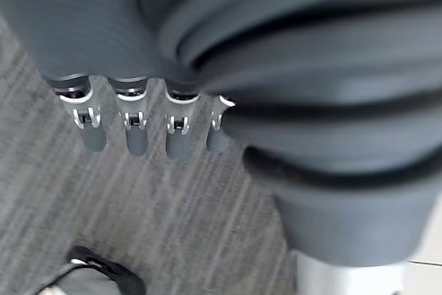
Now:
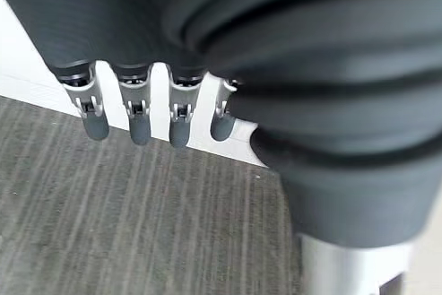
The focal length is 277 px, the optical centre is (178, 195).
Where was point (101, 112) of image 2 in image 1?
moved
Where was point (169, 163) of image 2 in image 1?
hidden
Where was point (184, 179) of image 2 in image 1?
hidden
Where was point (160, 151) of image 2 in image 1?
hidden
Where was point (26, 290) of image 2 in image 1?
[12, 140]
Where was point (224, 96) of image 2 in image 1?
on the gripper
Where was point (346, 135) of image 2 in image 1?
on the gripper
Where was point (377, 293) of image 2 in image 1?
on the gripper
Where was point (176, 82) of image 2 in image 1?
on the gripper
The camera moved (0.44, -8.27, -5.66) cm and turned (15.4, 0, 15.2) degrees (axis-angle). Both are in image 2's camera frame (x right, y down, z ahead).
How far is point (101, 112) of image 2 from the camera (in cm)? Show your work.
Same point in image 1: it moved, so can't triangulate
Depth ≈ 14.4 cm
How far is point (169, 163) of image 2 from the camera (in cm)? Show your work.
Same point in image 1: hidden, so can't triangulate
Depth ≈ 83.2 cm
